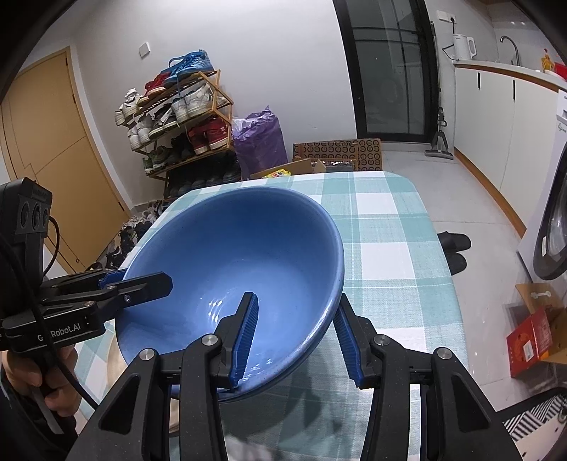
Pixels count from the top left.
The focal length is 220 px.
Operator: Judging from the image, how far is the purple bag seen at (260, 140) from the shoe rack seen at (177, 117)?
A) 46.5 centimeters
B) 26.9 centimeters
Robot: A
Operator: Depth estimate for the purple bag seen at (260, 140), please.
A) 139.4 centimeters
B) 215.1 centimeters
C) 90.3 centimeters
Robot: C
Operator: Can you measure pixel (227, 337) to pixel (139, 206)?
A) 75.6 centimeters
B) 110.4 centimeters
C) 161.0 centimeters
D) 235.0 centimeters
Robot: D
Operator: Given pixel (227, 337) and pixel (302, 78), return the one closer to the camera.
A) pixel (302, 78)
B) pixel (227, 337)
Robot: B
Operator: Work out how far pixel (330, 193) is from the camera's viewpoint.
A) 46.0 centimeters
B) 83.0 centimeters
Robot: A
